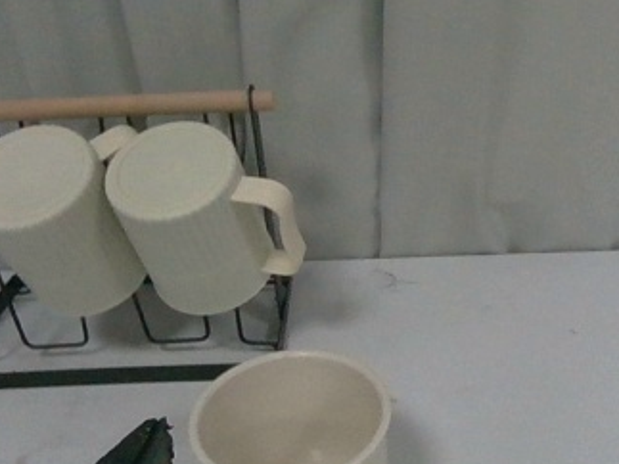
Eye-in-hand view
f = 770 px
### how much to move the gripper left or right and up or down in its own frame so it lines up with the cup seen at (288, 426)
The alignment correction needed for the cup seen at (288, 426) in the gripper frame is 6.3 cm left and 21.5 cm down.

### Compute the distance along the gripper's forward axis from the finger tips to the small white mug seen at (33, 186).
Something like 30.2 cm.

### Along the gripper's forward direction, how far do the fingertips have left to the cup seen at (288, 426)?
That'd be 23.1 cm.

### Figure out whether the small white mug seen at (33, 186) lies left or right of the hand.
The small white mug seen at (33, 186)? left.

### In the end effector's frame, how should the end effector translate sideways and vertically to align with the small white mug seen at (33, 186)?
It's 20.4 cm left and 10.8 cm down in the gripper's frame.

